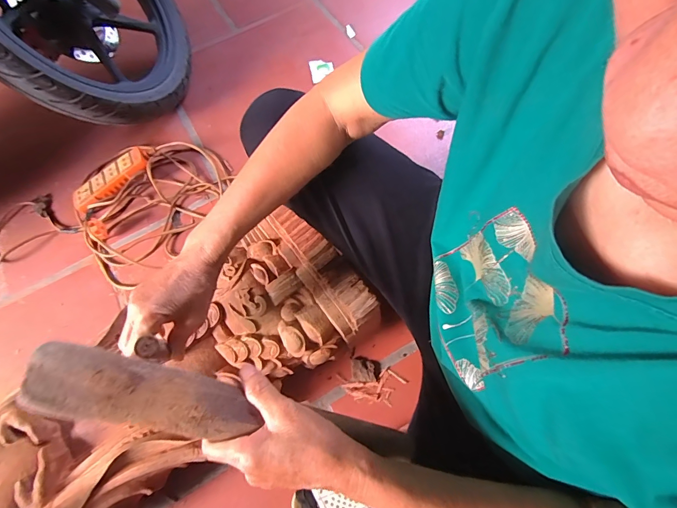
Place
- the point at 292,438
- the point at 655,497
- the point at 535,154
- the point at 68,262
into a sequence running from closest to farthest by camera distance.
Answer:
the point at 655,497 < the point at 535,154 < the point at 292,438 < the point at 68,262

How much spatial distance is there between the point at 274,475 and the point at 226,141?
811 mm

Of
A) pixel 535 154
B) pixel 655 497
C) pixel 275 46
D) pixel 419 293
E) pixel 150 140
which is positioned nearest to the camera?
pixel 655 497

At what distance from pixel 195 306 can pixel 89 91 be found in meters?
0.637

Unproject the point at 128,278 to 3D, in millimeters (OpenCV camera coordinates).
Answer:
(-444, 52, 772)

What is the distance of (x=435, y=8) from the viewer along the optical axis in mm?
250

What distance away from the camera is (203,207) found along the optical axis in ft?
2.748

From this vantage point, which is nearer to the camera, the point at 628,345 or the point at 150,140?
the point at 628,345

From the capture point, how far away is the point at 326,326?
0.507 metres

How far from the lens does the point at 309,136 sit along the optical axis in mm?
378

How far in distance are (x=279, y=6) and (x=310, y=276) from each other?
1.022 m

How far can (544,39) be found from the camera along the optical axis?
207 millimetres

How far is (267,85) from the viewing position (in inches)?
39.58

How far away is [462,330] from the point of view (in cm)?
35.3

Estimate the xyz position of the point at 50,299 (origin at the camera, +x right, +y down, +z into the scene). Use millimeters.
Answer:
(-600, 96, 764)

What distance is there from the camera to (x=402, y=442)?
1.168 feet

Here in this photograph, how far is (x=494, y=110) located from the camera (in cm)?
25.3

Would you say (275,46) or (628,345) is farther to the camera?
(275,46)

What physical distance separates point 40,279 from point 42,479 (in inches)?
19.38

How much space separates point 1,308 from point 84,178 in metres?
0.334

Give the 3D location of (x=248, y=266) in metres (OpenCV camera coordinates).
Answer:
(-0.130, 0.019, 0.530)

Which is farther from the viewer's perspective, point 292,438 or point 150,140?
point 150,140

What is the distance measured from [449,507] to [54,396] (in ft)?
1.046
